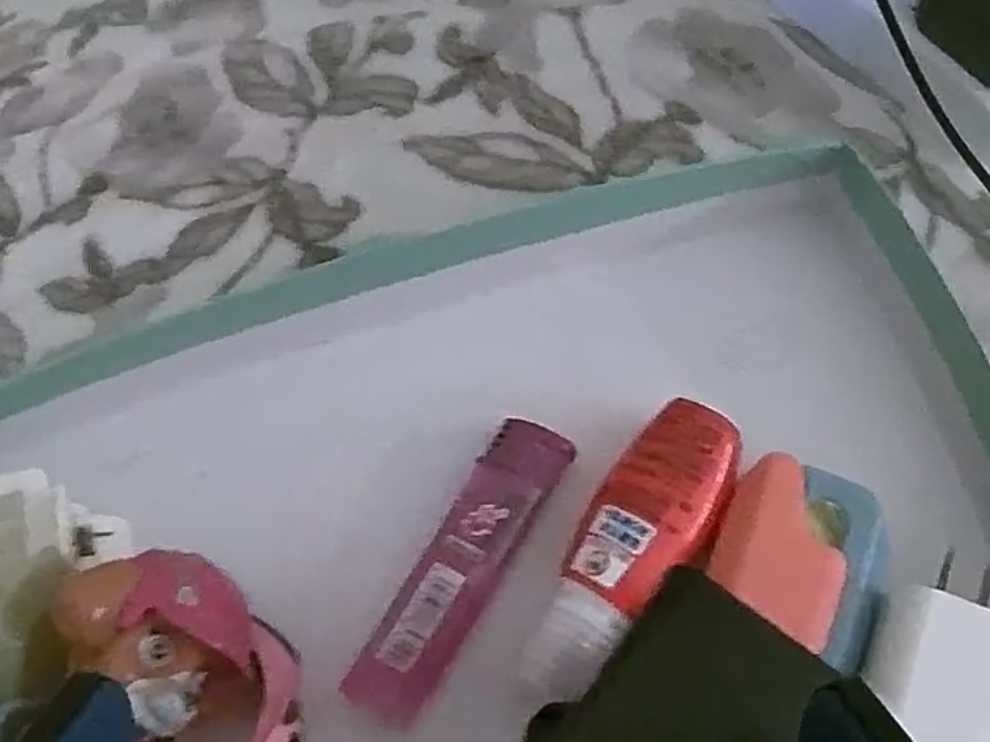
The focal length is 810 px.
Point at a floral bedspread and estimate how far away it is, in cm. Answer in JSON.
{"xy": [274, 76], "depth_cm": 26.5}
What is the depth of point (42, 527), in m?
0.185
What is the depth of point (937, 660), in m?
0.141
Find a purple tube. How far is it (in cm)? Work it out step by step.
Pixel: (455, 575)
Edges: (371, 714), (546, 428)
Apparent size = sqrt((546 - 371)^2 + (714 - 428)^2) = 335 px
Real size ≈ 7.7 cm
Depth = focal length * real size / apparent size = 810 * 7.7 / 335 = 18.6 cm
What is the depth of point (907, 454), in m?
0.184
